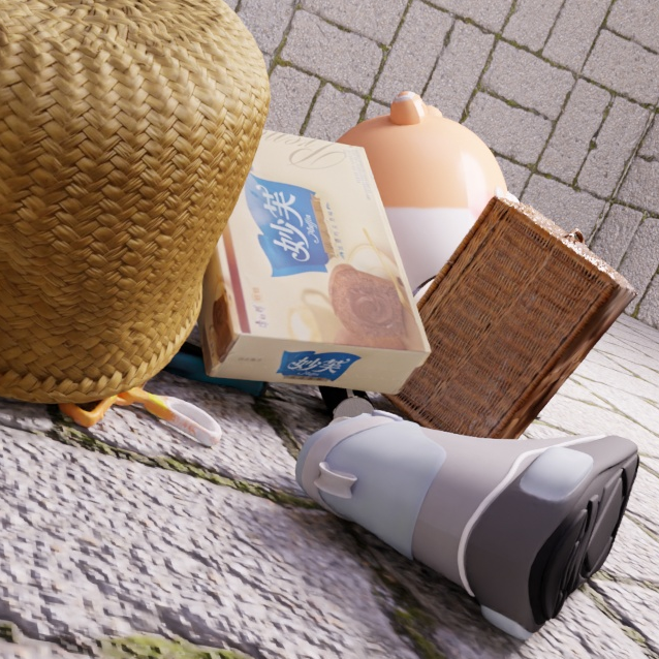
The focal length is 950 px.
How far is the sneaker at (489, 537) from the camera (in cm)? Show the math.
Edge pixels: (343, 405), (591, 577)
Real size across the view ≈ 18.1 cm
Size in the image = √((591 − 343)² + (577 − 405)²) = 302 px
Depth = focal length × real size / size in the image = 950 × 18.1 / 302 = 56.9 cm
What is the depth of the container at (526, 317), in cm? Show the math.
Edge pixels: (578, 230), (434, 429)
Real size across the view ≈ 19.9 cm
Size in the image = √((578 − 434)² + (429 − 230)²) = 246 px
Depth = focal length × real size / size in the image = 950 × 19.9 / 246 = 76.8 cm
